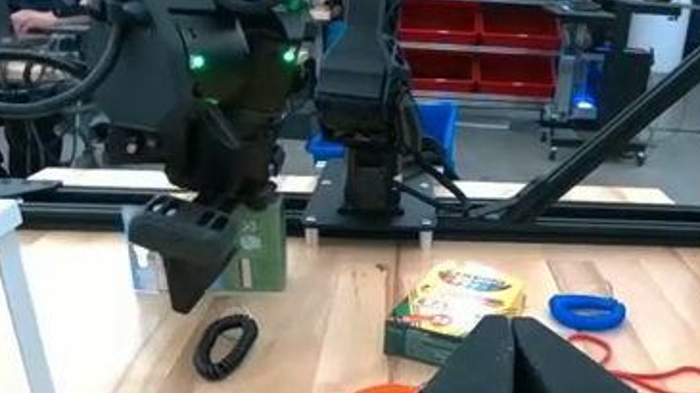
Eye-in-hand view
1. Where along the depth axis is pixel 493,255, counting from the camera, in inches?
approximately 22.2 in
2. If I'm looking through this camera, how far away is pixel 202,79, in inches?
approximately 13.9 in
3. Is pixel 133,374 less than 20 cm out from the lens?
no
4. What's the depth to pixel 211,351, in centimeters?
approximately 43.0 cm
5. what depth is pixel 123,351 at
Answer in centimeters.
approximately 43.8 cm
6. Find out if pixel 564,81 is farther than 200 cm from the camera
yes
